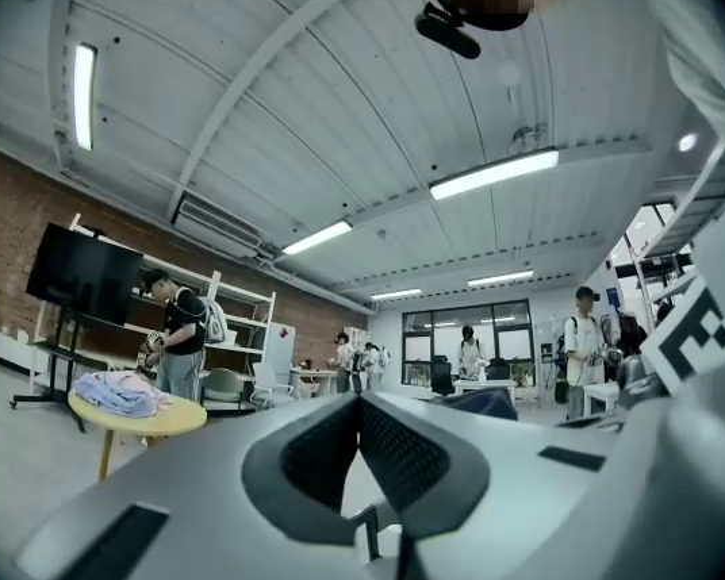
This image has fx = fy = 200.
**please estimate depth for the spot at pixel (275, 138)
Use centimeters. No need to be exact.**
163 cm

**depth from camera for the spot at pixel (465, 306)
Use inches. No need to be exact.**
200 in

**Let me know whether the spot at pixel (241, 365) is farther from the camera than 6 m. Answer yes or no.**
no

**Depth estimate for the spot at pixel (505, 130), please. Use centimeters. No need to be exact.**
138 cm

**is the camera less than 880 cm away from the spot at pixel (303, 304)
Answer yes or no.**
yes

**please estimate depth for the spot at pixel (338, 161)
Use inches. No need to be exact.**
76 in

